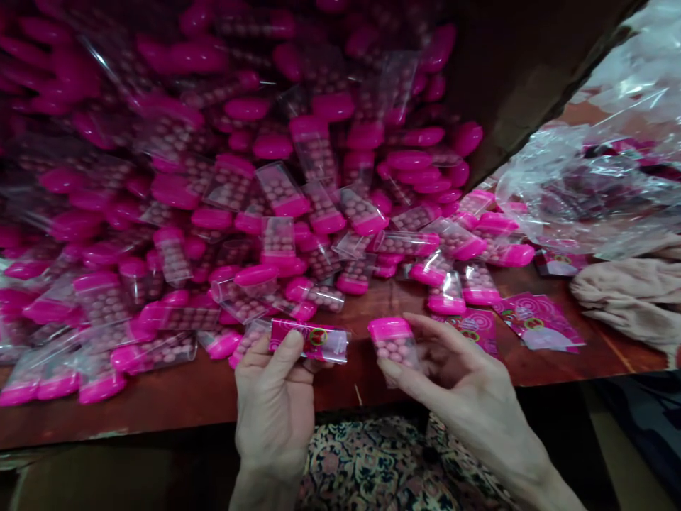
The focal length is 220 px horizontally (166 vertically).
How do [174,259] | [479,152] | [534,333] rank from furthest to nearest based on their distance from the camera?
[534,333]
[479,152]
[174,259]

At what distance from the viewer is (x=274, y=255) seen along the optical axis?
221mm

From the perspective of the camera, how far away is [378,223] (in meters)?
0.238

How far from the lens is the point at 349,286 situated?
0.907 ft

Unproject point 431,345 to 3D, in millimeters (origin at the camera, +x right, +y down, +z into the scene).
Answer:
(83, 111, 218)

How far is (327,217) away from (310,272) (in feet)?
0.319

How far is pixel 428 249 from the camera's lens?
0.879ft

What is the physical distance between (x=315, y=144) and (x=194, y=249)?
18.2 centimetres

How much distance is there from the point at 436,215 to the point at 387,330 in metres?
0.183

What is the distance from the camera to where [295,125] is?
0.192 metres

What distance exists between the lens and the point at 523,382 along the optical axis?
0.790ft

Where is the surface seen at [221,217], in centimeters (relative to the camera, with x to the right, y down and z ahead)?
(-12.0, -5.1, 21.2)

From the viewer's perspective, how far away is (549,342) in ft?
0.850

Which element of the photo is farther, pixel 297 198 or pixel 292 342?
pixel 297 198

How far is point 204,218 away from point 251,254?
7.1cm

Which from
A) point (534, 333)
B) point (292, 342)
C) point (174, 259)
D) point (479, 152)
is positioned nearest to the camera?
point (292, 342)

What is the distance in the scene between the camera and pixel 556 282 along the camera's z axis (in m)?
0.302

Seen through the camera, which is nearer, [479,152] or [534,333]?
[479,152]

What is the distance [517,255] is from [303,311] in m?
0.251

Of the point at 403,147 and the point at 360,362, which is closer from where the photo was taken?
the point at 403,147

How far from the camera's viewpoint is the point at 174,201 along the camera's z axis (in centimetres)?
19.1

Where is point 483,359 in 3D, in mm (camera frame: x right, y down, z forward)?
(102, 99, 173)

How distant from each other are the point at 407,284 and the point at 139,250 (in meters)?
0.305
